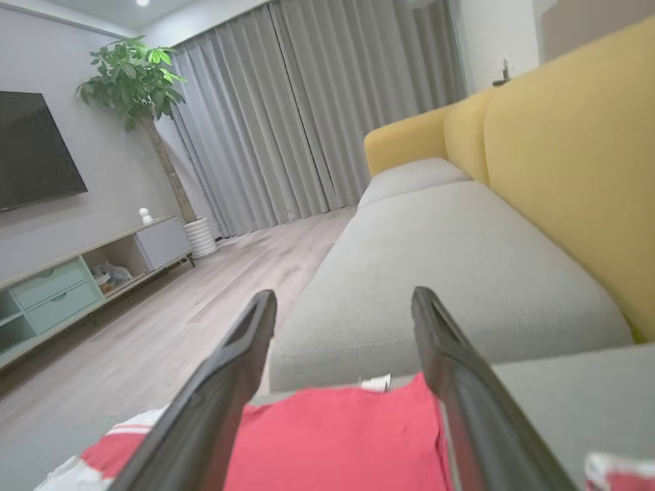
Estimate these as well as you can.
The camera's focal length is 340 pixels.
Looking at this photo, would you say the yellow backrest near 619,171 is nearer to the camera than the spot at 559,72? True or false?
true
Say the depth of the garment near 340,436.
It's 0.29 meters away.
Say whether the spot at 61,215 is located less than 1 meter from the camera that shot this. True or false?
false
